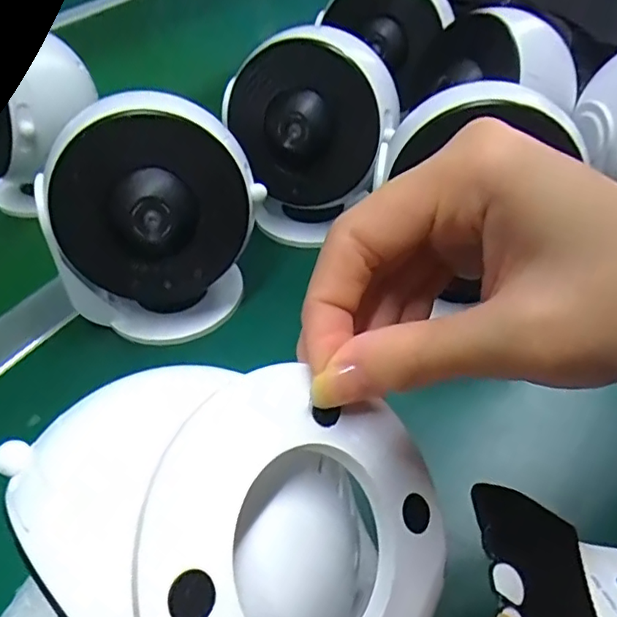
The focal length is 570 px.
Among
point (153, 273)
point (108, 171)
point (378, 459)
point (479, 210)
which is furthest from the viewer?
point (153, 273)

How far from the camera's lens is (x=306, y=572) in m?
0.15

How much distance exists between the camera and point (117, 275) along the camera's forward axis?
0.30m

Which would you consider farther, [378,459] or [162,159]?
[162,159]

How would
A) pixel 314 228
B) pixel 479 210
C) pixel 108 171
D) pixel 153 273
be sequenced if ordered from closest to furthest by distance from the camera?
pixel 479 210 → pixel 108 171 → pixel 153 273 → pixel 314 228

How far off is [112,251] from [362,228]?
18.9 centimetres

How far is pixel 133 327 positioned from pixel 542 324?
0.858 feet

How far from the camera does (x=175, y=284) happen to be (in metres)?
0.31

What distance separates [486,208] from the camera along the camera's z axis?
128mm

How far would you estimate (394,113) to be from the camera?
343 mm

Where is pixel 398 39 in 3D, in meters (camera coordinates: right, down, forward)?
(0.064, -0.192, 0.411)

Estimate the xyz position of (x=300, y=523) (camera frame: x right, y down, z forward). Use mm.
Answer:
(-2, 56, 149)

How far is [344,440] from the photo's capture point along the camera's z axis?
14.6cm

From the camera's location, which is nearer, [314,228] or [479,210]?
[479,210]

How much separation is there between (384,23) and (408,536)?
1.221 feet

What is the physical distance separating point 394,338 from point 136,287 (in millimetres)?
205

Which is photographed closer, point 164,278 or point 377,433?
point 377,433

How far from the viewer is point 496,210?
0.415 feet

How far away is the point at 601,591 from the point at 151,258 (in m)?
0.24

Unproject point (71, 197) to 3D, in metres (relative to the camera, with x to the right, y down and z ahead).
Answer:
(-0.114, -0.054, 0.276)

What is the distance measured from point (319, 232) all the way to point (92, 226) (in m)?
0.15

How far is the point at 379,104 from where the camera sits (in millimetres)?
333

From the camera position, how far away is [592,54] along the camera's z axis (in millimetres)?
450
